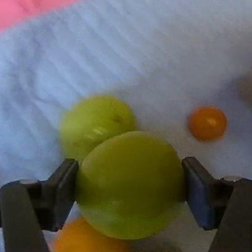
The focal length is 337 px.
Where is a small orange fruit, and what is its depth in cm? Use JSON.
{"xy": [208, 124], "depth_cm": 22.0}
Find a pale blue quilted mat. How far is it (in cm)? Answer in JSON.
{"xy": [172, 22], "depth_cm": 30.0}
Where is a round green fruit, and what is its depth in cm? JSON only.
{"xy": [131, 185], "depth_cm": 12.4}
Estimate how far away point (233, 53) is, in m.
0.286
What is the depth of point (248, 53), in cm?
29.0
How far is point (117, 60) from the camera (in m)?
0.264
